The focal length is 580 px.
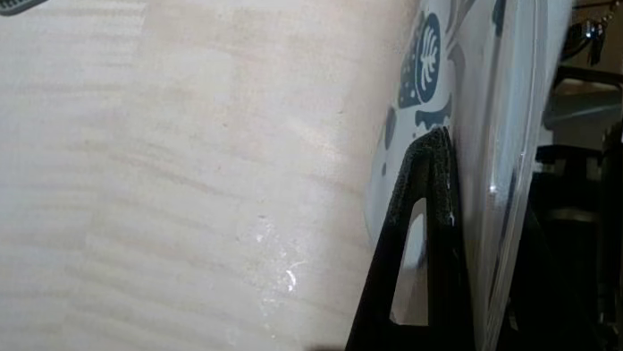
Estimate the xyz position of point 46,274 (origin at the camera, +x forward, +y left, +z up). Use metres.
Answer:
(0.263, 0.109, -0.041)

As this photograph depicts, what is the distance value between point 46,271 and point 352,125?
0.14m

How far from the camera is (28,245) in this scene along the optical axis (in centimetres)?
26.6

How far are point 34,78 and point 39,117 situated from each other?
0.02 meters

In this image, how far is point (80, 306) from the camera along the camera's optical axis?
0.26 meters

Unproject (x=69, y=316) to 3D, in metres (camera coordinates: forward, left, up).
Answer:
(0.257, 0.098, -0.058)

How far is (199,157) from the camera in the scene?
269 millimetres

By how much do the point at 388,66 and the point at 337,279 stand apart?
0.10m

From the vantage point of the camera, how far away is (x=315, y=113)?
0.888 ft

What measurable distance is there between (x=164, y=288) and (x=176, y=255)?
0.56 inches

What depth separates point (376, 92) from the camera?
0.27 m

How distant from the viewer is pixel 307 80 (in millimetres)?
275

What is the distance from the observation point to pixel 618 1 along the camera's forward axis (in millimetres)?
442

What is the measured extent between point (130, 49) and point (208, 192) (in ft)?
0.26

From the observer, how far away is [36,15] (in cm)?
29.3

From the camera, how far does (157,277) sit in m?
0.26

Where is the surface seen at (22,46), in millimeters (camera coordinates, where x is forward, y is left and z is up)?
(290, 131, 60)

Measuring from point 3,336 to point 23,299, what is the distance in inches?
0.62
